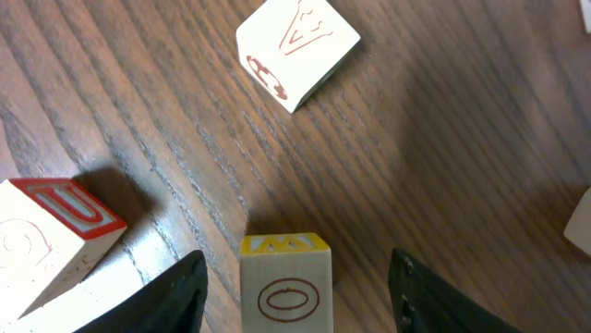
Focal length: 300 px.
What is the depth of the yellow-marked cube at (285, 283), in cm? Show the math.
True span ≈ 2.7 cm
Opposite edges: (241, 285), (331, 282)
Span in pixels = √((331 − 241)² + (285 − 282)²) = 90 px
Depth = focal length × true span / span in pixels = 300 × 2.7 / 90 = 9.0 cm
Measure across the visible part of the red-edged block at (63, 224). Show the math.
True span ≈ 3.8 cm
Opposite edges: (63, 178), (63, 292)
Span in pixels = 292 − 178 = 114 px
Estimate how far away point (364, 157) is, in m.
0.127
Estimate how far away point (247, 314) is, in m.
0.089
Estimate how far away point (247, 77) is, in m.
0.122
